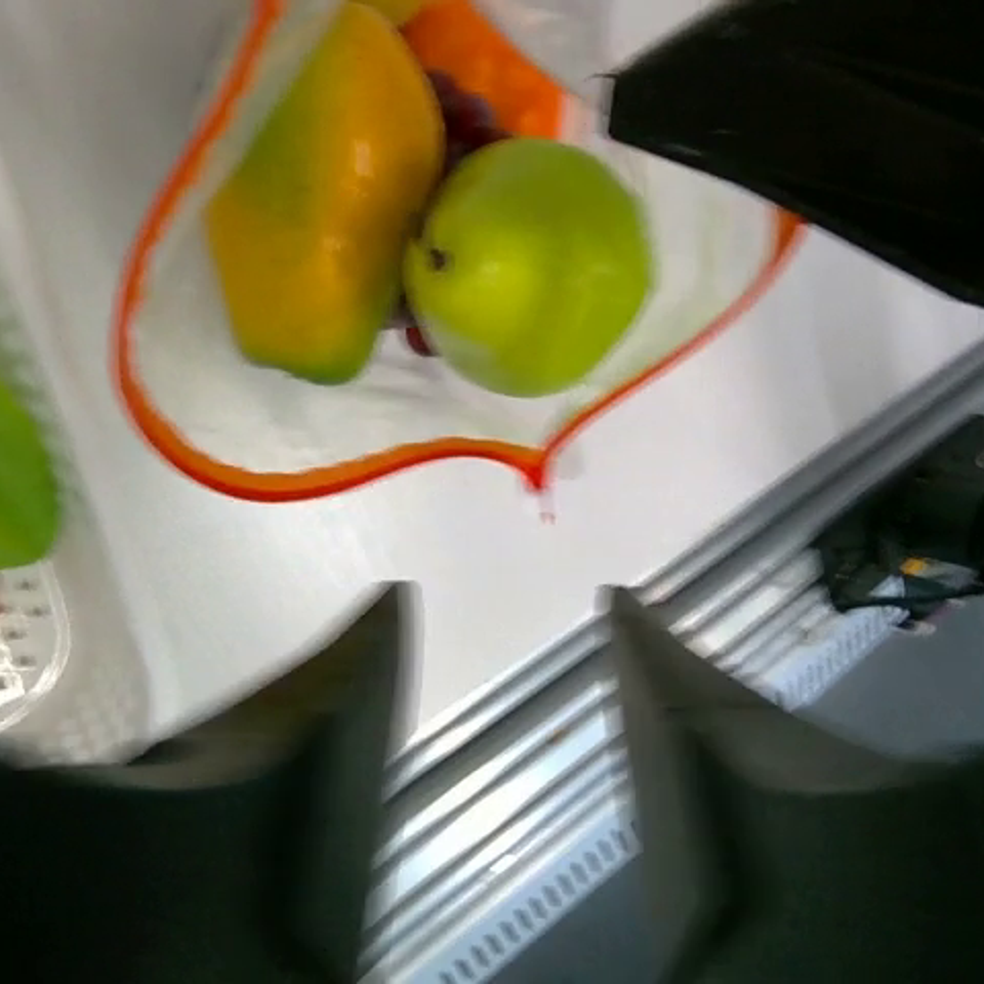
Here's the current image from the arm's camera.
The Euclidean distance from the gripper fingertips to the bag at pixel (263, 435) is 235 mm.
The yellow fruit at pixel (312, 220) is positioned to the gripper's left.
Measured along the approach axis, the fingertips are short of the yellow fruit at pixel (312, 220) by 121 mm.
